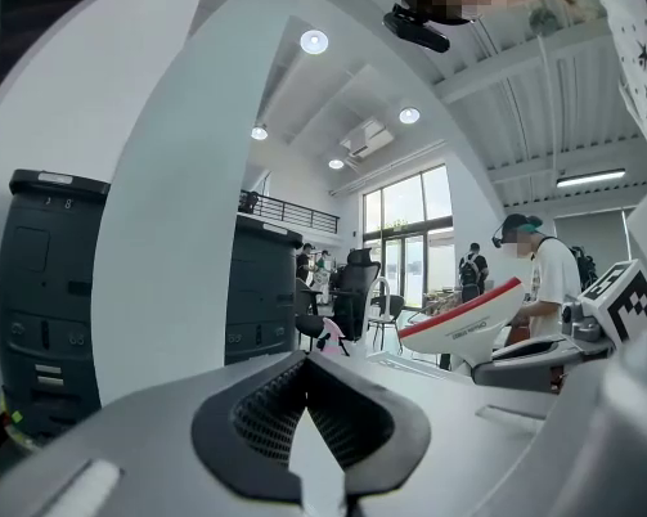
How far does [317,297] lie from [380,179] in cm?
557.9

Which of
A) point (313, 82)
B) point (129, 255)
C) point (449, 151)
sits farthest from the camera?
point (449, 151)

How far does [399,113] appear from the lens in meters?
4.151

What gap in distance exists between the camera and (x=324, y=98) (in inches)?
165.07

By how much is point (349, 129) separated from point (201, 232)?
6360mm

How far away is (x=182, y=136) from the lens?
0.230 metres

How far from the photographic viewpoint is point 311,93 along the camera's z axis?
404.8 cm

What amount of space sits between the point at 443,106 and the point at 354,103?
4.049m

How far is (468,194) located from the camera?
402.6 cm

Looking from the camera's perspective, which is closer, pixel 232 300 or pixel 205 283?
pixel 205 283

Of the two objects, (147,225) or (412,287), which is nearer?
(147,225)

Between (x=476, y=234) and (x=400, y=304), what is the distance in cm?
343.8

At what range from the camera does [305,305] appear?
1.916m

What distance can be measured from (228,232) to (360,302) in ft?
4.374

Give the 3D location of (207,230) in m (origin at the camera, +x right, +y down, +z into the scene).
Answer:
(-0.173, -0.042, 0.259)

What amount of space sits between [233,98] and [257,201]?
19.818ft

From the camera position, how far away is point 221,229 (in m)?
0.273

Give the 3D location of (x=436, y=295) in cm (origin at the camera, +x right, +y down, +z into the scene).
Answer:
(294.7, 94.8, 465.5)

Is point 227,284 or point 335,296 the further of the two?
point 335,296

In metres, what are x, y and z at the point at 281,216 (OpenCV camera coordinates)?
(-1.396, -1.393, 6.208)

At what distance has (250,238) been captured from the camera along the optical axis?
0.743m

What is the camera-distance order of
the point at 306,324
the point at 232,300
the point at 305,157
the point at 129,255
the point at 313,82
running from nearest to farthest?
the point at 129,255 < the point at 232,300 < the point at 306,324 < the point at 313,82 < the point at 305,157

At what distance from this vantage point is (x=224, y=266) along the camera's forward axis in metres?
0.274
